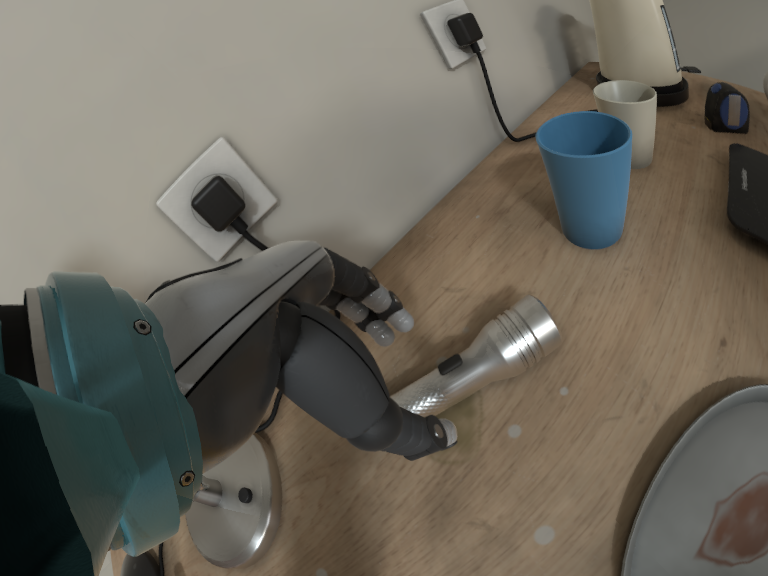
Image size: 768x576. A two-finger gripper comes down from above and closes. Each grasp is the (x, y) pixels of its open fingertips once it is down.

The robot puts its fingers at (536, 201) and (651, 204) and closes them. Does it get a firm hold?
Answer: No

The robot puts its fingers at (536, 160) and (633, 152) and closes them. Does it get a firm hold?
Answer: Yes

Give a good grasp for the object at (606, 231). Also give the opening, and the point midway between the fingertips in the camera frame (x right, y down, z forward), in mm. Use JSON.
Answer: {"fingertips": [[537, 166], [638, 163]], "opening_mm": 90, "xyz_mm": [165, -101, 196]}

